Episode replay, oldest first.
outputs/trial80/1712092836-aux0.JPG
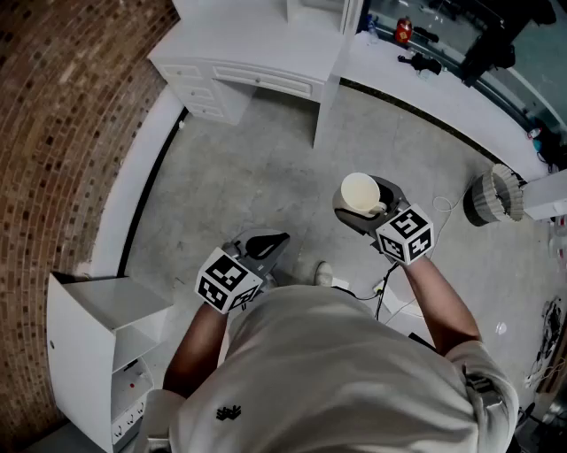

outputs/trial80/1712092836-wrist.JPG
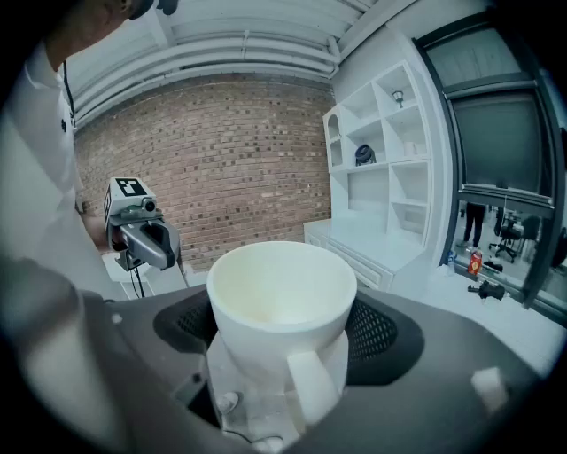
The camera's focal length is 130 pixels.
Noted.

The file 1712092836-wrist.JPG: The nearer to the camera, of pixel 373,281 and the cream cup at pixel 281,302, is the cream cup at pixel 281,302.
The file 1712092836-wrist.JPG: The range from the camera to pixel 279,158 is 4 feet.
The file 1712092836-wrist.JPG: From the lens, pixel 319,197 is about 5 feet away.
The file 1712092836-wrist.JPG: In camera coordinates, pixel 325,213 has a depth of 5 feet.
